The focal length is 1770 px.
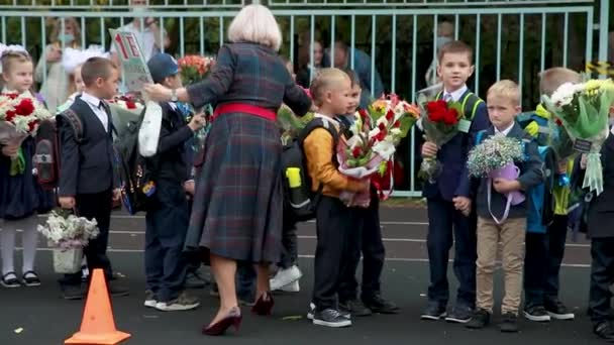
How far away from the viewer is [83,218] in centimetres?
1232

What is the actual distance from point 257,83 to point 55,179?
2.37 m

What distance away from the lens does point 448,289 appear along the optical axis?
1245 centimetres

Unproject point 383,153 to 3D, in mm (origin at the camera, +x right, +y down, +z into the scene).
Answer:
(473, -116, 10993)

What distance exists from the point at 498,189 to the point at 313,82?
1.46 metres

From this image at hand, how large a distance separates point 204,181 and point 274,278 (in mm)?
2017

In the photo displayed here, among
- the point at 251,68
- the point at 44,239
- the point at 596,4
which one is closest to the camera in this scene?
the point at 251,68

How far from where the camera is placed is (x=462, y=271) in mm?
11586

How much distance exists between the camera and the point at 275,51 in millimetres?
11219

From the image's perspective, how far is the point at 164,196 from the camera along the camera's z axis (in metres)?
12.0

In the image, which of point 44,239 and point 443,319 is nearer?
point 443,319

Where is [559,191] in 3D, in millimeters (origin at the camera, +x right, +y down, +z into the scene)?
(1664, 123, 11650)

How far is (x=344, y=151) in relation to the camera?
36.6ft

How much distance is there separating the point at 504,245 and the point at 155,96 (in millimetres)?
2421

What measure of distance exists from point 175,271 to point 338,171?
59.8 inches

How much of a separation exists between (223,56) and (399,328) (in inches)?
82.9

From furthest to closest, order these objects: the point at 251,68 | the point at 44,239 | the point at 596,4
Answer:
the point at 596,4 > the point at 44,239 > the point at 251,68

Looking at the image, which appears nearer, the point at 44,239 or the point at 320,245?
the point at 320,245

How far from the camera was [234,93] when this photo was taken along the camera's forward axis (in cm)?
1086

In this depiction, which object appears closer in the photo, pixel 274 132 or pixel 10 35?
pixel 274 132

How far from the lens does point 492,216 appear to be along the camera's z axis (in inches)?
440

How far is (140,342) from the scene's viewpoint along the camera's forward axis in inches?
422

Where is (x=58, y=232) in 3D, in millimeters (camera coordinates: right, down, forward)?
(-1719, 415, 12231)
